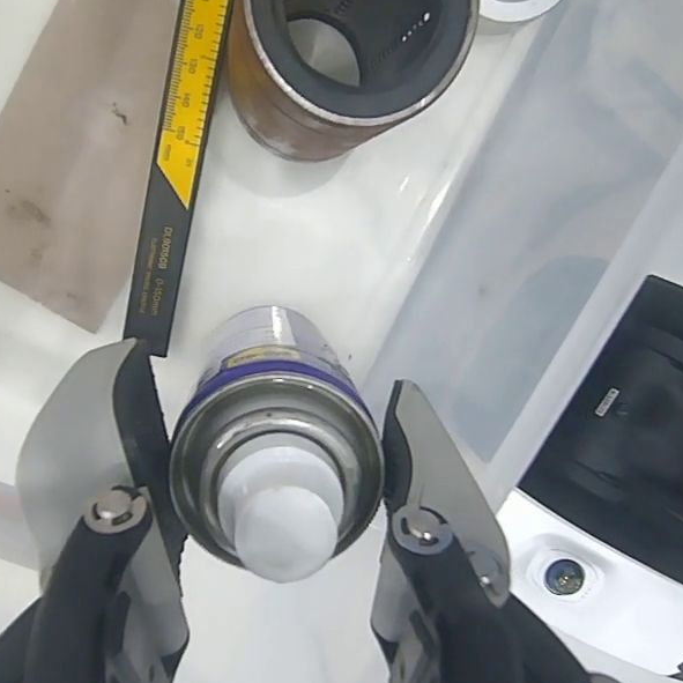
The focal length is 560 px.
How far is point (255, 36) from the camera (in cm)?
11.2
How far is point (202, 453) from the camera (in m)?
0.111
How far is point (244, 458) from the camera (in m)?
0.106
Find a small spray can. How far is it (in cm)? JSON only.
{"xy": [279, 461], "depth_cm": 10.3}
